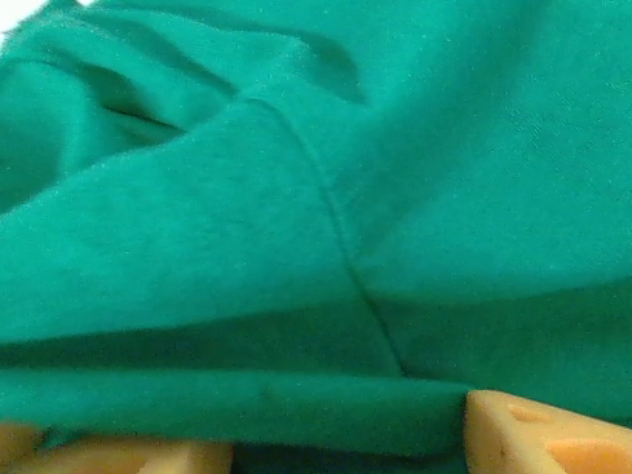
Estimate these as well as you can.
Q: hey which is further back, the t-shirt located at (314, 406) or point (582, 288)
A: point (582, 288)
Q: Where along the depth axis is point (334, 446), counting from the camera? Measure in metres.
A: roughly 0.083 m
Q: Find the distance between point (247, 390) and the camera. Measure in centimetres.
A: roughly 7.5 cm
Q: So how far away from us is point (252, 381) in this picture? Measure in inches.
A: roughly 3.0 in
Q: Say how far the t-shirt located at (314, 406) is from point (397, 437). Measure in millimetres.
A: roughly 19 mm
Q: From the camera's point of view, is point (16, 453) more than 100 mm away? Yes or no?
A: no
